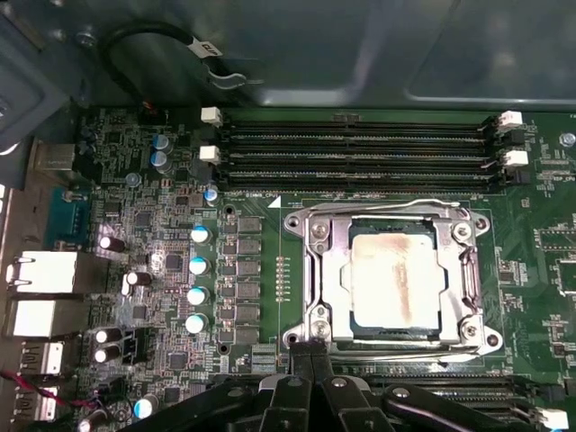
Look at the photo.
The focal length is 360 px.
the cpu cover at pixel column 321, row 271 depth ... 169 mm.
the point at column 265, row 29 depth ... 141 mm.
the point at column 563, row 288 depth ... 173 mm.
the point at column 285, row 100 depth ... 190 mm.
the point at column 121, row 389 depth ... 159 mm.
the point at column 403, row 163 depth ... 182 mm.
